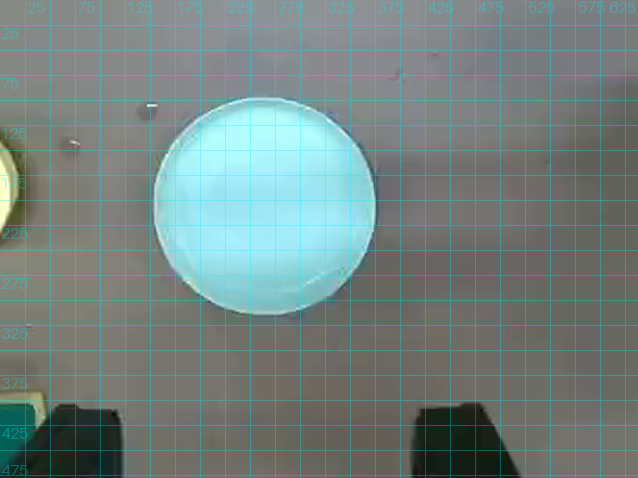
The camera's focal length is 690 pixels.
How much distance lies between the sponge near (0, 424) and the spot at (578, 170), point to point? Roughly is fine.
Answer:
~55 centimetres
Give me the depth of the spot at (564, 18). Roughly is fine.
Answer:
~55 centimetres
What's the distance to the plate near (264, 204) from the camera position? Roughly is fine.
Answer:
~58 centimetres
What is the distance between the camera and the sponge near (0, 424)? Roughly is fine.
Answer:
~60 centimetres
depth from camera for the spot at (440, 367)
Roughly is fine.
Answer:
~63 centimetres
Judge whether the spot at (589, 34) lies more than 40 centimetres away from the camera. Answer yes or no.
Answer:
yes
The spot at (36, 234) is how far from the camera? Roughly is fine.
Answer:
~59 centimetres
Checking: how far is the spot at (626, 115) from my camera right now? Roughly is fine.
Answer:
~57 centimetres
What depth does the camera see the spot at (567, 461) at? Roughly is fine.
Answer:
~65 centimetres
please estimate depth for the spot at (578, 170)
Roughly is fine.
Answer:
~58 centimetres
